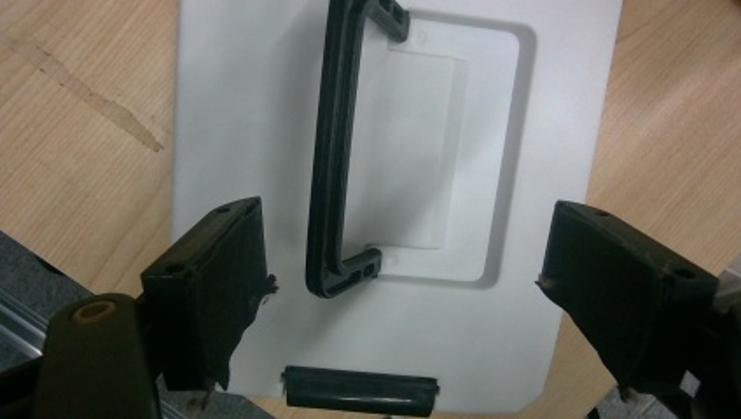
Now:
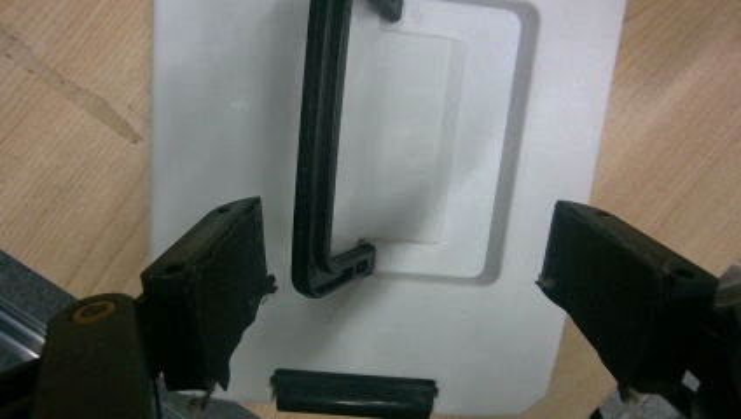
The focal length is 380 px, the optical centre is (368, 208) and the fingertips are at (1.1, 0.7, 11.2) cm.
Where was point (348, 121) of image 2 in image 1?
[358, 133]
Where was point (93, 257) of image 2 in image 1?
[115, 258]
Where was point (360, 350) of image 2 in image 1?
[366, 348]
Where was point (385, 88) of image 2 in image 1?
[392, 103]
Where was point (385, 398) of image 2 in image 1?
[389, 395]
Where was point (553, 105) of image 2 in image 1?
[549, 120]
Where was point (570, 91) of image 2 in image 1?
[565, 107]
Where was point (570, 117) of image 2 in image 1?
[566, 132]
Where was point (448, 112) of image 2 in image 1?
[451, 126]
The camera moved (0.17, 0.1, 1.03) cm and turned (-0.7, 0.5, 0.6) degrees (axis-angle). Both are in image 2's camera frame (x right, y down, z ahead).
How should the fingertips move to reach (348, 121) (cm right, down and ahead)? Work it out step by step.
Same point in image 1: (358, 133)
Lens distortion: small
Without the rotation = (358, 133) rotated by (0.7, -0.5, -0.6) degrees = (354, 128)
Parallax in y = 128 − 121 = 7 px, too small to triangulate
Estimated depth ≈ 14.9 cm
Right of the camera = (x − centre x) × depth ÷ focal length = (348 − 368) × 14.9 ÷ 380 = -0.8 cm
Down from the camera = (y − centre y) × depth ÷ focal length = (121 − 208) × 14.9 ÷ 380 = -3.4 cm
From the fingertips = (right, down, depth) − fingertips = (-0.8, -3.4, 14.9) − (1.1, 0.7, 11.2) = (-1.9, -4.1, 3.7) cm
Between the fingers? no
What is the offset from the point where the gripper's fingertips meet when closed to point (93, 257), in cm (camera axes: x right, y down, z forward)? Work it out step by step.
Same point in image 1: (115, 258)
Lens distortion: small
Without the rotation = (115, 258) rotated by (0.7, -0.5, -0.6) degrees = (111, 256)
Parallax in x = 111 − 93 = 18 px
Pixels from centre = 111 − 368 = -257 px
Depth = (focal length × move right − pixels from centre × move ahead) ÷ parallax = (380 × 0.17 − (-257) × 1.03) ÷ 18 = (64.6 − (-264.71)) ÷ 18 = 329.31 ÷ 18 = 18.3 cm
Right of the camera ≈ -13.4 cm
Down from the camera ≈ 2.4 cm
From the fingertips = (right, down, depth) − fingertips = (-13.4, 2.4, 18.3) − (1.1, 0.7, 11.2) = (-14.5, 1.7, 7.1) cm
Between the fingers? no
